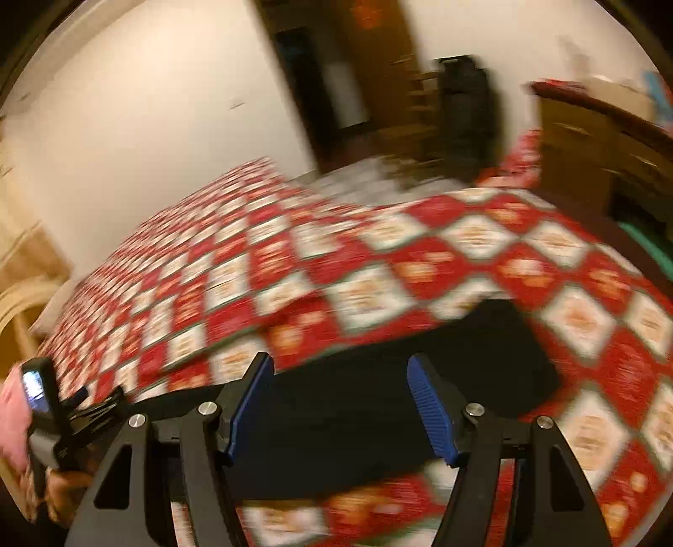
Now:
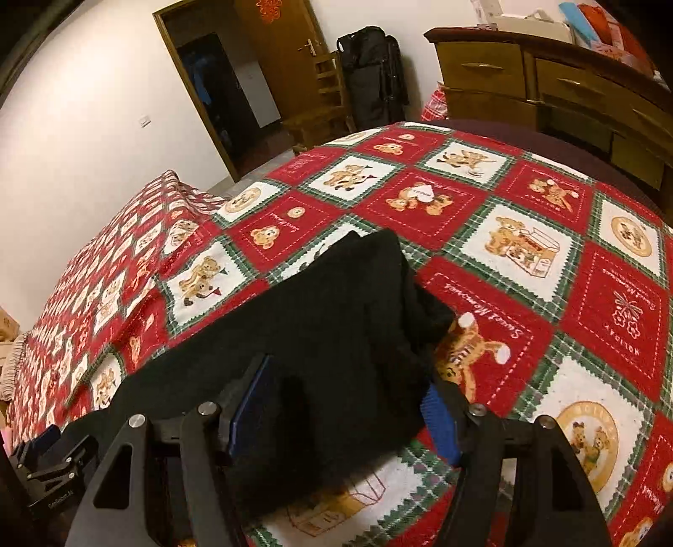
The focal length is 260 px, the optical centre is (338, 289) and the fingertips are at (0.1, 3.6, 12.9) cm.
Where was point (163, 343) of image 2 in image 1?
[340, 341]
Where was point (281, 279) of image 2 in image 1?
[439, 314]
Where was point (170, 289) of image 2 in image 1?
[334, 295]
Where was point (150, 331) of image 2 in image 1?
[317, 327]
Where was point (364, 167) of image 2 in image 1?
[486, 230]
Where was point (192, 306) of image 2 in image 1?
[363, 316]
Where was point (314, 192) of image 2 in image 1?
[452, 243]
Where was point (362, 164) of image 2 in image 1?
[485, 226]
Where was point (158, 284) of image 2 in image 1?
[318, 286]
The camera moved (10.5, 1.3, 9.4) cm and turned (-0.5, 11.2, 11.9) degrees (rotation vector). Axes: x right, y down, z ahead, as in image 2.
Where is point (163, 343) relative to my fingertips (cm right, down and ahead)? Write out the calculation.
In image 1: (340, 341)
Lens distortion: too large to triangulate
Estimated depth ≈ 18.3 cm
Right of the camera ≈ -15.1 cm
Down from the camera ≈ 4.6 cm
Offset = (right, down, depth) - fingertips = (-15.1, 4.6, 18.3) - (0.1, 3.6, 12.9) = (-15.2, 1.0, 5.4) cm
Between the fingers? no
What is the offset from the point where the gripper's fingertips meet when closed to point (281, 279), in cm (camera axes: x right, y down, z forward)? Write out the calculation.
In image 1: (439, 314)
Lens distortion: too large to triangulate
Estimated depth ≈ 20.3 cm
Right of the camera ≈ -4.6 cm
Down from the camera ≈ -0.8 cm
Offset = (right, down, depth) - fingertips = (-4.6, -0.8, 20.3) - (0.1, 3.6, 12.9) = (-4.7, -4.4, 7.4) cm
Between the fingers? no
